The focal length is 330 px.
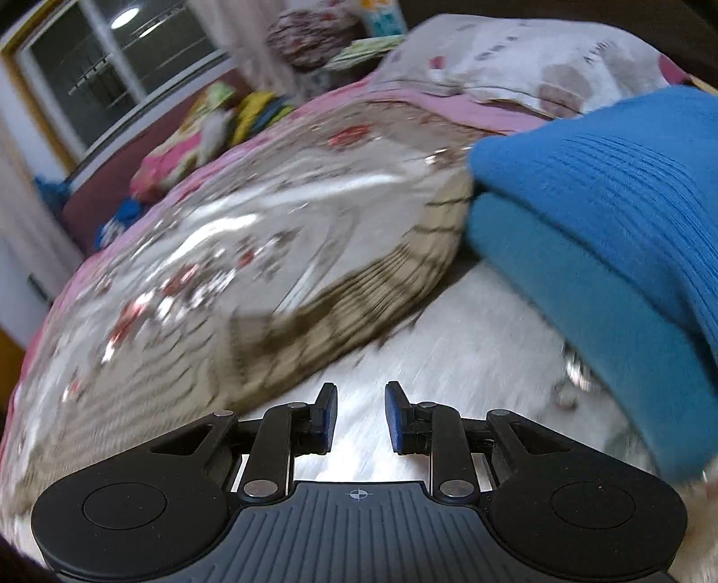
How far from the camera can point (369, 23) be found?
1.327 m

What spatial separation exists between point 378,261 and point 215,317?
196 millimetres

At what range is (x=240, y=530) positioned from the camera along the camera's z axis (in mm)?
44

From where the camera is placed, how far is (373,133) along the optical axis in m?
0.585

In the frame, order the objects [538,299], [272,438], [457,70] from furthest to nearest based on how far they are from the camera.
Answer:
[457,70] → [538,299] → [272,438]

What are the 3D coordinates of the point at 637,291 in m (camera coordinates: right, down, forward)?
(0.137, -0.009, 0.124)

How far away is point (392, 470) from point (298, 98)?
1.981m

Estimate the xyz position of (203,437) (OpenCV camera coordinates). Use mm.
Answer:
(-41, 33, 77)

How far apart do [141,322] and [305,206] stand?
12.42 inches

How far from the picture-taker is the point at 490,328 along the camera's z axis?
0.220m

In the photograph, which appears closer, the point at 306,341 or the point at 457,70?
the point at 306,341

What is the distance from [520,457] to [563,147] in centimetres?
19.0

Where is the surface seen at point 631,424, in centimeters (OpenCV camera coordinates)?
(16.2, 6.8, 14.3)

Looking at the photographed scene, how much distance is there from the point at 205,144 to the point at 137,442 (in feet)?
5.021

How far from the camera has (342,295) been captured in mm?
270

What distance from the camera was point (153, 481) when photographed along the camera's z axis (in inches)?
1.96

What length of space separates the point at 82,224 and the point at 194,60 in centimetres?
135.6

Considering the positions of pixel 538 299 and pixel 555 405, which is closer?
pixel 555 405

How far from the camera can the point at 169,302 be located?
444mm

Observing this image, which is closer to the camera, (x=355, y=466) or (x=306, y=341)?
(x=355, y=466)

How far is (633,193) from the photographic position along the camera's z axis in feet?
0.378

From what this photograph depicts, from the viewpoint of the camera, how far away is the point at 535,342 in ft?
0.662

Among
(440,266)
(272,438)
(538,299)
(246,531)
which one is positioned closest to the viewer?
(246,531)
